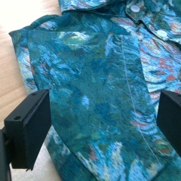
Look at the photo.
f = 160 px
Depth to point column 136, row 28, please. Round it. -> Point column 136, row 28 sits about 20 centimeters away.
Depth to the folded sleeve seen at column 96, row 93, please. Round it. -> The folded sleeve seen at column 96, row 93 sits about 14 centimeters away.
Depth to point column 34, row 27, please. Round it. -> Point column 34, row 27 sits about 18 centimeters away.
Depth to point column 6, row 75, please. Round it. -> Point column 6, row 75 sits about 16 centimeters away.
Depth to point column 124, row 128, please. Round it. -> Point column 124, row 128 sits about 13 centimeters away.
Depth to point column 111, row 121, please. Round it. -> Point column 111, row 121 sits about 13 centimeters away.
